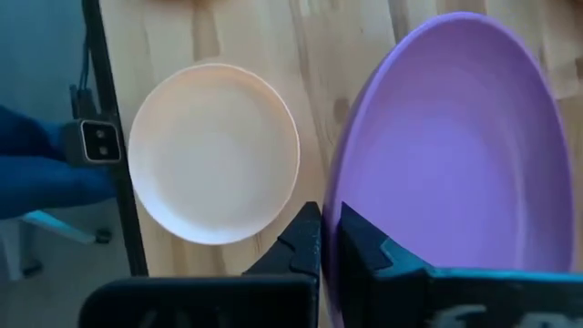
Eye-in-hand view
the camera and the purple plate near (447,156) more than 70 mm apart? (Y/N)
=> Y.
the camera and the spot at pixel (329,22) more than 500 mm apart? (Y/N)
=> N.
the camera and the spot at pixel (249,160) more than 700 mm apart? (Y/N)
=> N.
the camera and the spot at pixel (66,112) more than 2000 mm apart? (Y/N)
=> N.
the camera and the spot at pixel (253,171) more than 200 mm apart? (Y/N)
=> Y.
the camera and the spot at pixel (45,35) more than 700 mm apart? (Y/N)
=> Y.
